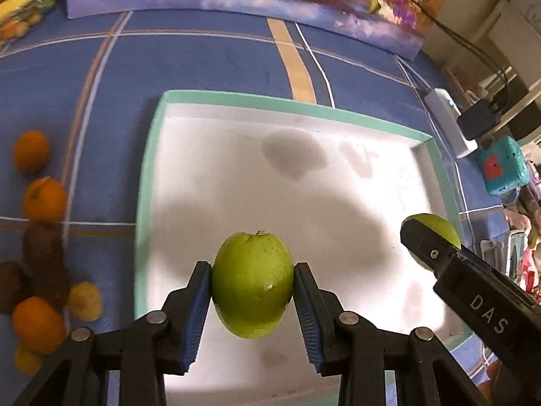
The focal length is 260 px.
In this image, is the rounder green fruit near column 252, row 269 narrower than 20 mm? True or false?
false
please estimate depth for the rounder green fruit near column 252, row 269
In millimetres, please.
96
